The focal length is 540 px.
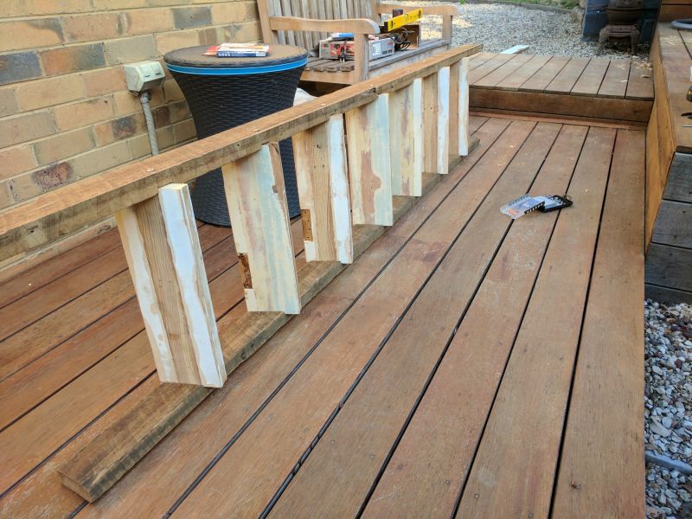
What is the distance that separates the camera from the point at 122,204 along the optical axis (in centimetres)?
103

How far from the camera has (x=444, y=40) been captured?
4.02 metres

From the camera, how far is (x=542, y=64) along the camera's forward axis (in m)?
4.43

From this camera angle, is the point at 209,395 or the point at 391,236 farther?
the point at 391,236

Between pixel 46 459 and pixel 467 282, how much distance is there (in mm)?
1310

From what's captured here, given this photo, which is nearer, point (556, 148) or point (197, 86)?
point (197, 86)

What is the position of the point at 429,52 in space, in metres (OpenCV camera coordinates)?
(0.59, -1.46, 3.83)

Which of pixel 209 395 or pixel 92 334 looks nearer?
pixel 209 395

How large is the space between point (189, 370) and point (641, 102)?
3284mm

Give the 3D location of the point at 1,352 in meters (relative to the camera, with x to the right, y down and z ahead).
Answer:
(-1.01, 0.27, 1.60)

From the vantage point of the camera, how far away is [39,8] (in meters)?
1.96

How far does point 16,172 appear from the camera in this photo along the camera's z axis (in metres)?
1.99

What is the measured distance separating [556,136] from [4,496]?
326cm

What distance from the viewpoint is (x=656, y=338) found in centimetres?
190

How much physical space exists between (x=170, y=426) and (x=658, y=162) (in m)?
2.07

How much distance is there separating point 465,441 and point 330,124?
1.00 metres

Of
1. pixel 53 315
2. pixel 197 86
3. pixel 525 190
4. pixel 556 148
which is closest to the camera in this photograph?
pixel 53 315

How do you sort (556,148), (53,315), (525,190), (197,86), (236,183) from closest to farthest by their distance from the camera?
1. (236,183)
2. (53,315)
3. (197,86)
4. (525,190)
5. (556,148)

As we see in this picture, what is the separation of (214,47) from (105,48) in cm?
44

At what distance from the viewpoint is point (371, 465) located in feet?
3.88

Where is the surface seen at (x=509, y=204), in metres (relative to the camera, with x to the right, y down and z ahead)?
(0.73, -0.24, 2.42)

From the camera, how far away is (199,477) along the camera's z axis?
1.17 meters

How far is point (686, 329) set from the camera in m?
1.91
